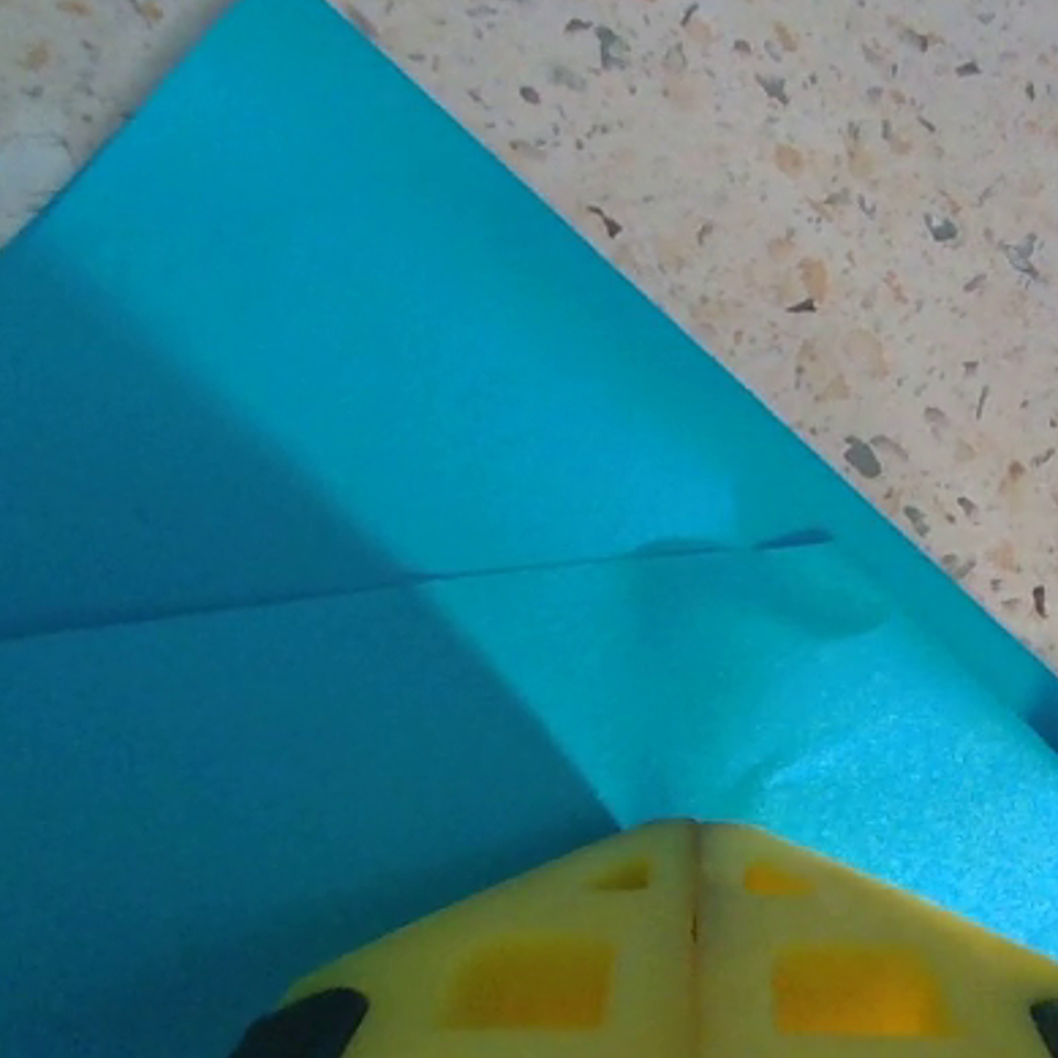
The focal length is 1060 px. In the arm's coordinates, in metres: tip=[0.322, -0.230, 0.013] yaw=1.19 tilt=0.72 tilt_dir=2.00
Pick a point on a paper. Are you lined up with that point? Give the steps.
Paper: at (352, 662)
Spot straight below the gripper: (693, 884)
Gap right in the image ≈ -0.030 m
Gap up in the image ≈ 0.020 m
Image right, in the arm's axes = (cos(yaw), sin(yaw)) = (cos(1.19), sin(1.19)) = (0.372, 0.928)
Image up, in the arm's axes = (-sin(yaw), cos(yaw)) = (-0.928, 0.372)
Move = gap right · image right + gap up · image up = -0.030 · (0.372, 0.928) + 0.020 · (-0.928, 0.372) = (-0.030, -0.020) m
New position = tip + move = (0.322, -0.230) + (-0.030, -0.020) = (0.292, -0.250) m
Distance to move = √((-0.030)² + (-0.020)²) = 0.036 m
Lined up (within 0.02 m)? 0.036 ≥ 0.02, so no
